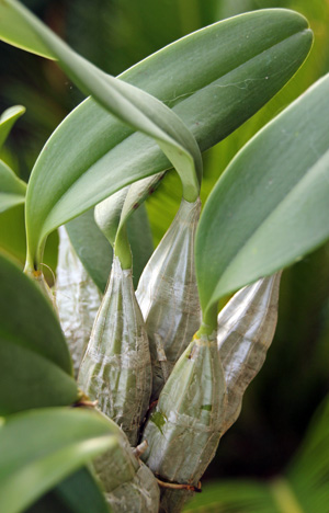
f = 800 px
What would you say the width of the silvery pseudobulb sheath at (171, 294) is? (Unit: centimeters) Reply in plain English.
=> roughly 2.8 centimetres
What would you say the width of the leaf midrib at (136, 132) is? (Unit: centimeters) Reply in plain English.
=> roughly 4.7 centimetres
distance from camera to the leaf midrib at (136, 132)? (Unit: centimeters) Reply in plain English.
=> It's roughly 35.8 centimetres from the lens.
